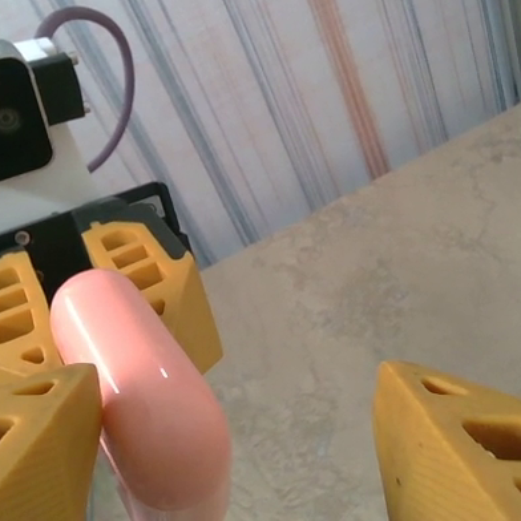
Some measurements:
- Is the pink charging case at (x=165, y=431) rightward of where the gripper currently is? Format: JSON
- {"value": false}
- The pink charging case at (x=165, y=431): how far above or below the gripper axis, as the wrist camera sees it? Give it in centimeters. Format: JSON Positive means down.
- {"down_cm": 0.5}
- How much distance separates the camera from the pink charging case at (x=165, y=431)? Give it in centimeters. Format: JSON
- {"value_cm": 9.1}
